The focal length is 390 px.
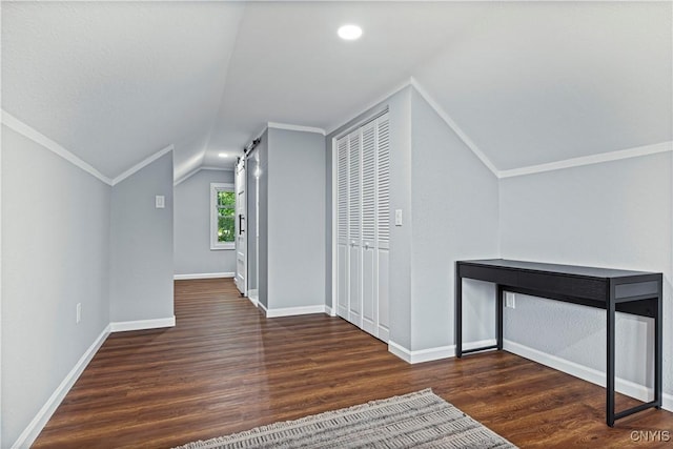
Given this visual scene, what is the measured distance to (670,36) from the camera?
176 centimetres

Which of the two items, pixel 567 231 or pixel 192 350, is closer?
pixel 567 231

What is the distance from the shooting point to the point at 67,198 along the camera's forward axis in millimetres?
2371

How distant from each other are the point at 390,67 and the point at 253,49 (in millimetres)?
983

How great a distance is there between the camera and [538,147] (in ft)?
9.12

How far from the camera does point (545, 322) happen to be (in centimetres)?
290

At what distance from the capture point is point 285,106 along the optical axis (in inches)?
150

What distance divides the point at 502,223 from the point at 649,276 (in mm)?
1230

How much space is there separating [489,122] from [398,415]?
2120 millimetres

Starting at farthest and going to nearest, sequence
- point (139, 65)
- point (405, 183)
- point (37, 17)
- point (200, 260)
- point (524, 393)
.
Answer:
point (200, 260)
point (405, 183)
point (524, 393)
point (139, 65)
point (37, 17)

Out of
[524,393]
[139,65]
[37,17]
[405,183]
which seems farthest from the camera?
[405,183]

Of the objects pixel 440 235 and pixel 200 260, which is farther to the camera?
pixel 200 260

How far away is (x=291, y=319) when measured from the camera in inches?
171

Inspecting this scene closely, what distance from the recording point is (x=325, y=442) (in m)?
1.87

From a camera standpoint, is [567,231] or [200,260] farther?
[200,260]

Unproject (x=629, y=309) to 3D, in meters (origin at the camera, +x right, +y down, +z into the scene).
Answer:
(1.76, 0.51, 2.33)

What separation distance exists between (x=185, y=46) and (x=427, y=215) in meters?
2.00

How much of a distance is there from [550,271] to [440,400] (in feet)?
3.36

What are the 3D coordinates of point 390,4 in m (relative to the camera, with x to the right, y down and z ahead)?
(0.29, -1.18, 2.09)

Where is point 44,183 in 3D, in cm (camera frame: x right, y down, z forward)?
(-147, -21, 196)

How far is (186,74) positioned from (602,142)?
8.67 ft

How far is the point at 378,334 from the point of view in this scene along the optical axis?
3586 mm

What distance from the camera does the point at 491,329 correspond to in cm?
329
